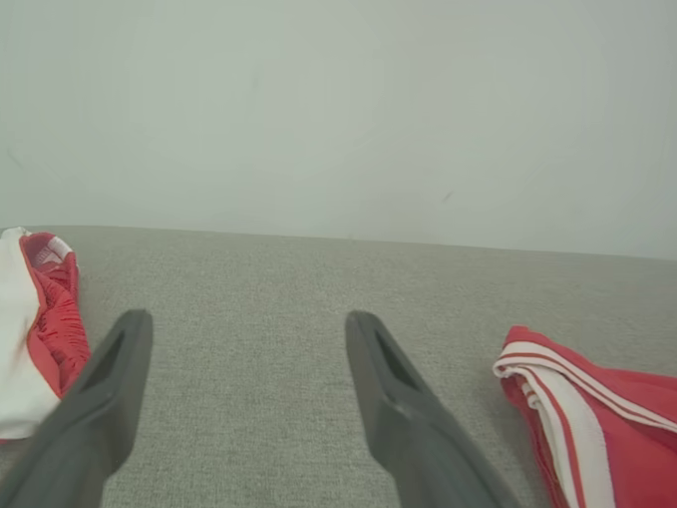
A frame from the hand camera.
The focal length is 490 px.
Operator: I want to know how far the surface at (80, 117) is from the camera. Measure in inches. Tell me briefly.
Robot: The camera sees the surface at (80, 117) at a depth of 22.7 inches.
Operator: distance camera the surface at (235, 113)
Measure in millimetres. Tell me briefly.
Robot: Seen from the camera, the surface at (235, 113) lies at a depth of 611 millimetres.
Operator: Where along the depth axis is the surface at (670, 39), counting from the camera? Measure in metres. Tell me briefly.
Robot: Measured from the camera, the surface at (670, 39) is 0.672 metres away.
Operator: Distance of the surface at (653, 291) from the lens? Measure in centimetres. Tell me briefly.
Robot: The distance between the lens and the surface at (653, 291) is 46.1 centimetres.
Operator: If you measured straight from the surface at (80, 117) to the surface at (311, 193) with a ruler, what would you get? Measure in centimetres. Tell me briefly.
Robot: The estimated distance from the surface at (311, 193) to the surface at (80, 117) is 31.5 centimetres.
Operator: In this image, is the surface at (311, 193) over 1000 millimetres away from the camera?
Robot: no
